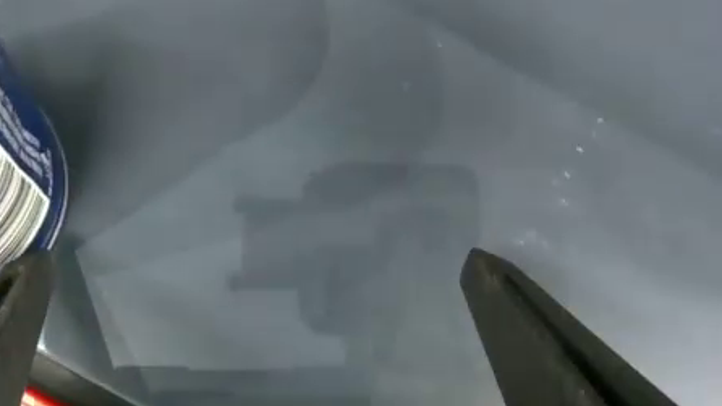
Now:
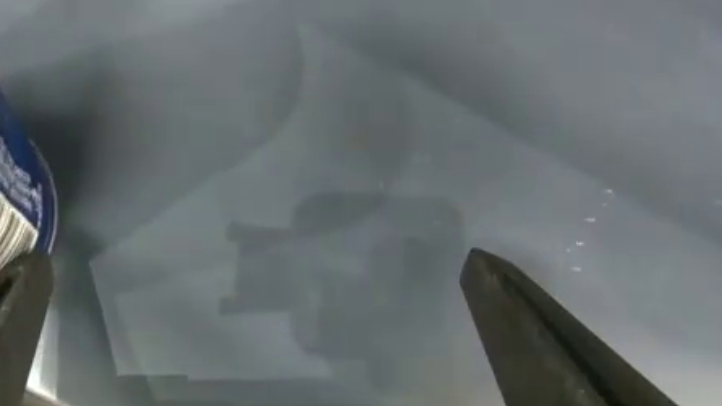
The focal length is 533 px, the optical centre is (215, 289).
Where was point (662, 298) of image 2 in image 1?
[669, 247]
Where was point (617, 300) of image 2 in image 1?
[620, 249]
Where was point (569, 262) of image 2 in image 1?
[569, 210]
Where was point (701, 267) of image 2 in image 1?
[713, 215]
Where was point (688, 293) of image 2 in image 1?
[698, 242]
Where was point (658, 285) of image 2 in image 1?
[665, 234]
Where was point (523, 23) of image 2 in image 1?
out of view
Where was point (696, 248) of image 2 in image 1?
[709, 195]
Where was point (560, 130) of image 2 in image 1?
[566, 69]
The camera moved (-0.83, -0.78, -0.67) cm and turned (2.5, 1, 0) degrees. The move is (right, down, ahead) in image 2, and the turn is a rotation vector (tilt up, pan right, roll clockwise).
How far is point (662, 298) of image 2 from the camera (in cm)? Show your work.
Same point in image 1: (669, 247)
Lens distortion: small
Corrected for the turn = (669, 247) rotated by (-2.5, -1, 0) degrees = (652, 271)
Shift in y = 271 - 298 = -27 px
Pixels from centre = 271 - 289 = -18 px
Depth = (focal length * move down - pixels from centre * move ahead) / shift = (533 * (-0.78) - (-18) * (-0.67)) / (-27) = (-415.74 - 12.06) / (-27) = -427.8 / (-27) = 15.8 cm
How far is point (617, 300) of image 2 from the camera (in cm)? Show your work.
Same point in image 1: (620, 249)
Lens distortion: small
Corrected for the turn = (620, 249) rotated by (-2.5, -1, 0) degrees = (605, 273)
Shift in y = 273 - 300 = -27 px
Pixels from centre = 273 - 289 = -16 px
Depth = (focal length * move down - pixels from centre * move ahead) / shift = (533 * (-0.78) - (-16) * (-0.67)) / (-27) = (-415.74 - 10.72) / (-27) = -426.46 / (-27) = 15.8 cm
